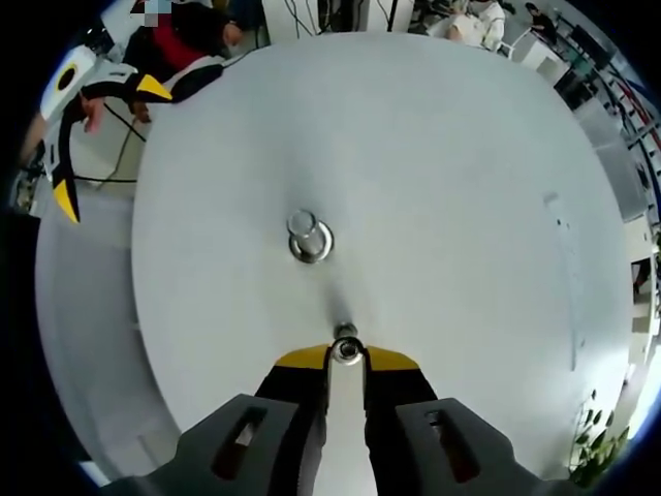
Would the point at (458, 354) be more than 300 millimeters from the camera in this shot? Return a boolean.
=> false
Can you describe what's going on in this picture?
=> A gripper with yellow-tipped black fingers holds a small metal part over a pale tabletop where another shiny metal piece stands, with a second gripper and people around the edges.
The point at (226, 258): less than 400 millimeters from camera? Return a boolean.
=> true
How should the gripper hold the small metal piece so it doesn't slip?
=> Keep it pinched firmly between the fingertips.
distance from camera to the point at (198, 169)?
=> In this image, the depth of the point at (198, 169) is roughly 207 millimeters.
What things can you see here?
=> Two grippers, shiny metal parts, a pale table, people, cables, a green plant
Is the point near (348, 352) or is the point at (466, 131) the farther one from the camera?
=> Of the pair the point near (348, 352) and the point at (466, 131), the one farther out is the point at (466, 131).
